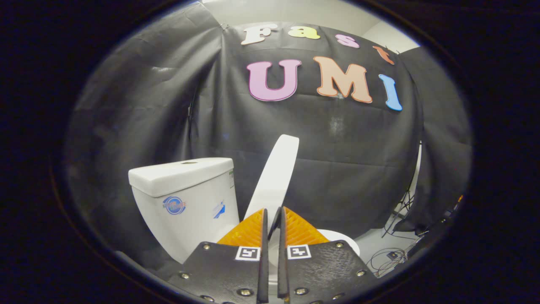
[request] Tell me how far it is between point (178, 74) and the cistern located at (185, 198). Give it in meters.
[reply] 0.67 m
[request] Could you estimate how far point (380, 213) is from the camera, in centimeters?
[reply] 67 cm
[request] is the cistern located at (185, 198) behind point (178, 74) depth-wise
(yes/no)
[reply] No
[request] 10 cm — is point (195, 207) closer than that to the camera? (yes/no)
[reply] No
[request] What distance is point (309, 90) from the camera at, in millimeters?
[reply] 698 mm
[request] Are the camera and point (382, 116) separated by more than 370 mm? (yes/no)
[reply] Yes
